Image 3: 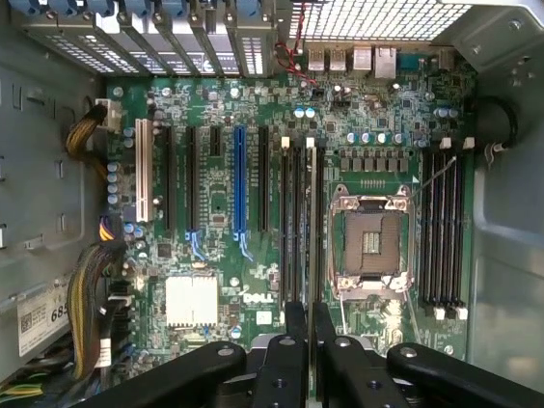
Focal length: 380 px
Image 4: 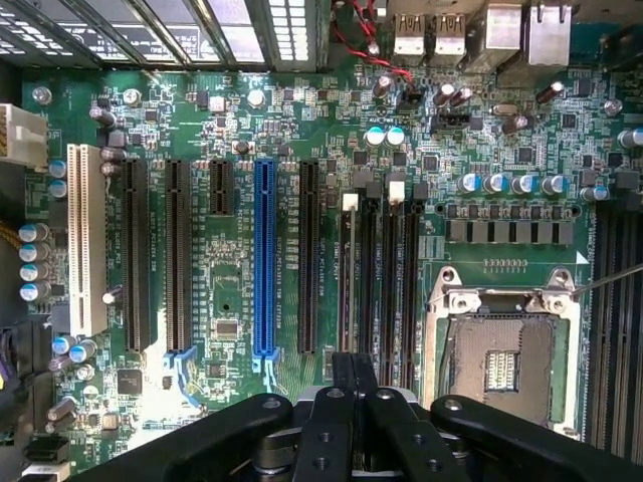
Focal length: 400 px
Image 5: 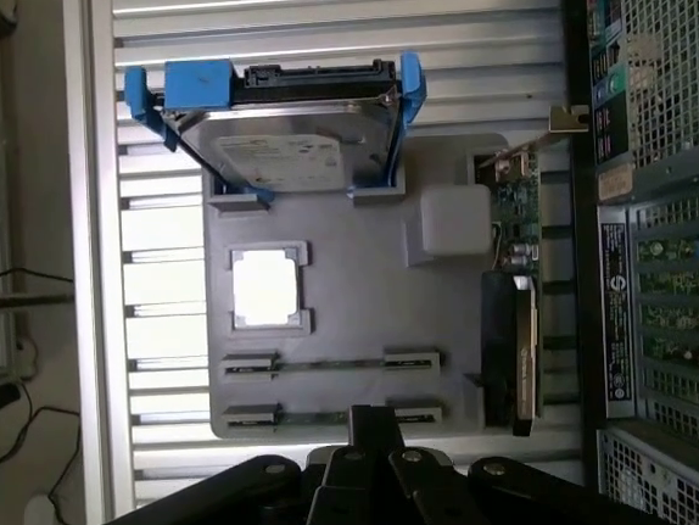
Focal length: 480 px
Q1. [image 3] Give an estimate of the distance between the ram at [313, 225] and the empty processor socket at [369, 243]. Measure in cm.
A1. roughly 5.2 cm

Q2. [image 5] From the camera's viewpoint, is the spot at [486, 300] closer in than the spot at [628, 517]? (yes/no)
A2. No.

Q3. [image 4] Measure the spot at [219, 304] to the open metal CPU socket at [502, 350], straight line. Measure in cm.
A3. About 14.0 cm.

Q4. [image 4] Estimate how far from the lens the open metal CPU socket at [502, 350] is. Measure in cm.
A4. I'd say 19.2 cm.

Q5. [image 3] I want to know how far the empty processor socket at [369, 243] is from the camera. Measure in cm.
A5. About 33.4 cm from the camera.

